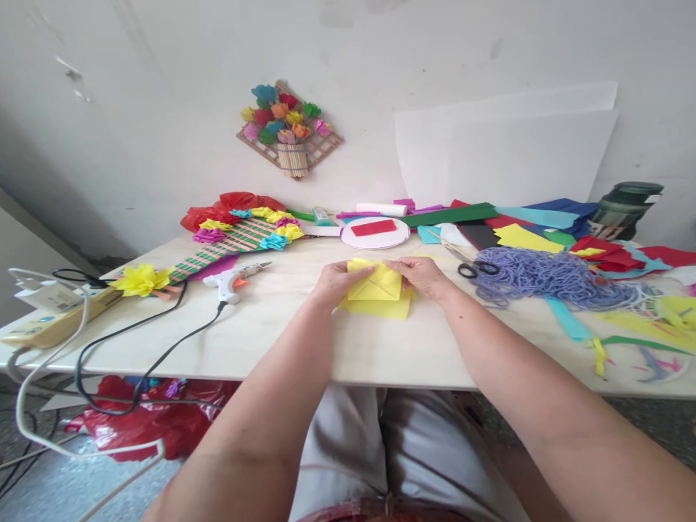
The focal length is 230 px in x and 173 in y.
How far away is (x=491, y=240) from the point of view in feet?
1.70

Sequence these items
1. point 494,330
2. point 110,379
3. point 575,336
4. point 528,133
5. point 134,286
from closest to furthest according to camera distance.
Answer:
point 494,330, point 575,336, point 134,286, point 528,133, point 110,379

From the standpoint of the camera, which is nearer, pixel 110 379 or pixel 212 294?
pixel 212 294

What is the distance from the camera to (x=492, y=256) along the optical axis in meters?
0.45

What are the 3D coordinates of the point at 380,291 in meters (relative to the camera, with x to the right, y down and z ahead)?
(0.052, 0.063, 0.353)

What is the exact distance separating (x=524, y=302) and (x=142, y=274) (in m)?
0.66

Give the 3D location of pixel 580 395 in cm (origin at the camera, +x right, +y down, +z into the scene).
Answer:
(20.0, 15.4, 18.0)

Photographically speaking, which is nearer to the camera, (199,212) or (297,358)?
(297,358)

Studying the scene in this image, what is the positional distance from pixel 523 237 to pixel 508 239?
39 millimetres

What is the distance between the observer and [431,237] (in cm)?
56.6

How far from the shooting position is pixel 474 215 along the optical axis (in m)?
0.60

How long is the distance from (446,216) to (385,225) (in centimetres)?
18.6

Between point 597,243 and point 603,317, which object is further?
point 597,243

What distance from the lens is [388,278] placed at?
358mm

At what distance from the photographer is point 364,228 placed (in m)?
0.62

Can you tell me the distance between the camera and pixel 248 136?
2.181 feet

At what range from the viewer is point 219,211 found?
0.69 metres

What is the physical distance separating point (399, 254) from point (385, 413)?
0.43 metres

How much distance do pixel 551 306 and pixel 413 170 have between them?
1.869ft

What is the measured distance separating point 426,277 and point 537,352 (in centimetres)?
16.3

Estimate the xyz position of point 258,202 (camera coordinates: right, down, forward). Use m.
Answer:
(-0.280, -0.246, 0.745)

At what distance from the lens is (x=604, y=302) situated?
32.0 centimetres

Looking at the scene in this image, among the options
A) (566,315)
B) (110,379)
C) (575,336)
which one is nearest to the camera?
(575,336)
